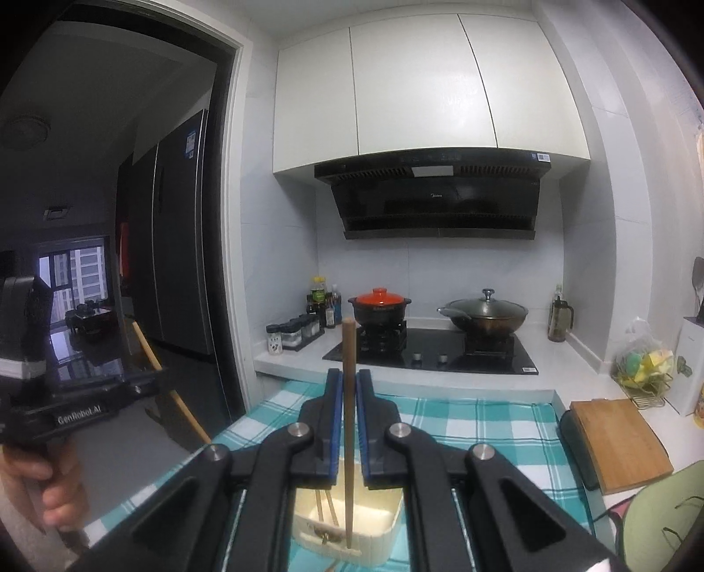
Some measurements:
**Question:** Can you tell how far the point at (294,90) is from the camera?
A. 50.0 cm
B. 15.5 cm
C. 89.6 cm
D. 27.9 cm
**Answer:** C

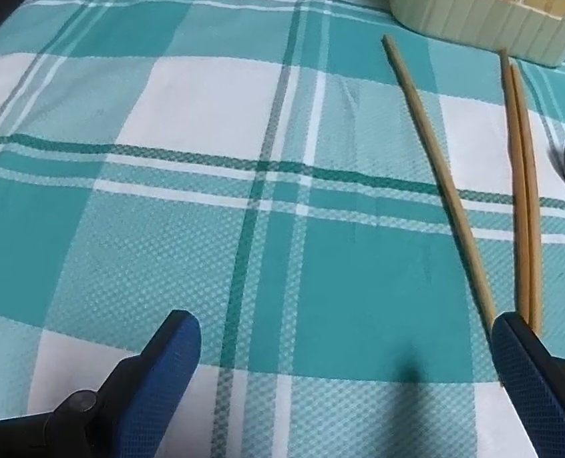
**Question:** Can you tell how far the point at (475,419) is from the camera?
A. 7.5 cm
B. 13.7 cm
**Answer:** B

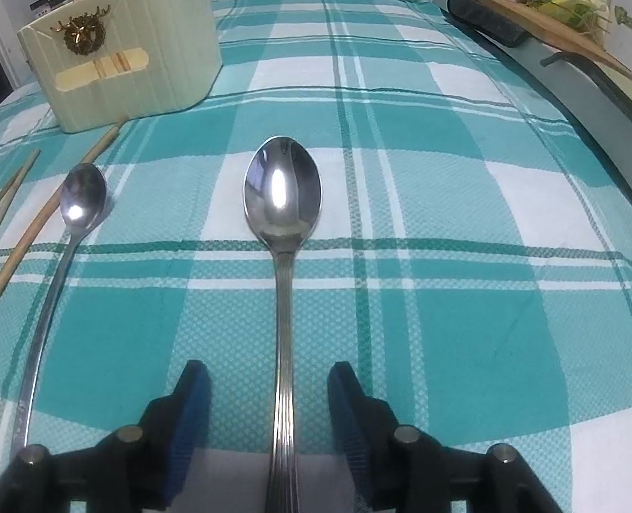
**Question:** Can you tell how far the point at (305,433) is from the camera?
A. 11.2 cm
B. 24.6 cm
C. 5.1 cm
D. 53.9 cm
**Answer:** A

